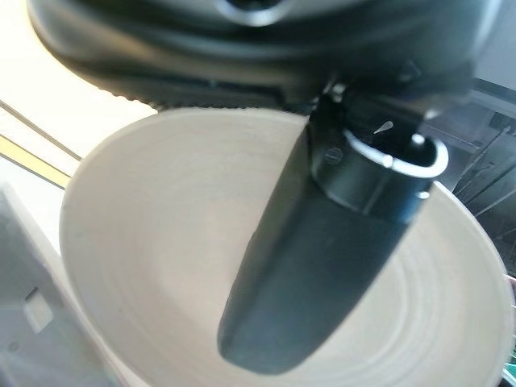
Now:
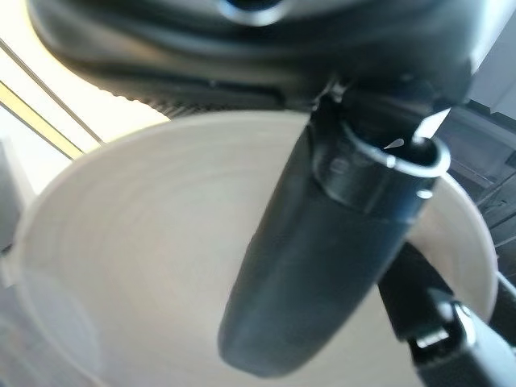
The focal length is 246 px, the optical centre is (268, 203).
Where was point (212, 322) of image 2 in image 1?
hidden
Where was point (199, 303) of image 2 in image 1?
hidden
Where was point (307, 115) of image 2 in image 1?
on the gripper
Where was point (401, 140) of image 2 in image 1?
on the gripper
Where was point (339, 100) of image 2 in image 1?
on the gripper
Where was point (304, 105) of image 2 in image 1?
on the gripper
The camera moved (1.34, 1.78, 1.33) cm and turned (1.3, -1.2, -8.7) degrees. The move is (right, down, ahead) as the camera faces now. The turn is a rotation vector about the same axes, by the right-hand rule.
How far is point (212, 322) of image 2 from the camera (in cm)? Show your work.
Same point in image 1: hidden, so can't triangulate
Estimated depth ≈ 15.3 cm
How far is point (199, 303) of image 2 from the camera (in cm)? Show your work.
Same point in image 1: hidden, so can't triangulate
Estimated depth ≈ 15.2 cm
